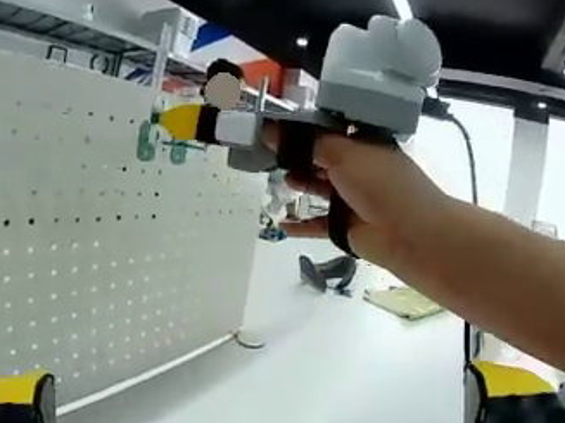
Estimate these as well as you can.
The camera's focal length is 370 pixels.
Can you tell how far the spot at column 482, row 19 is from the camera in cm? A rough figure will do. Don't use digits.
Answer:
three hundred four centimetres
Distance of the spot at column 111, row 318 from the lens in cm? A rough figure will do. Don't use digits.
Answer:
thirty-seven centimetres
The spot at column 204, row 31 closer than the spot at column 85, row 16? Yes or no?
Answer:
no
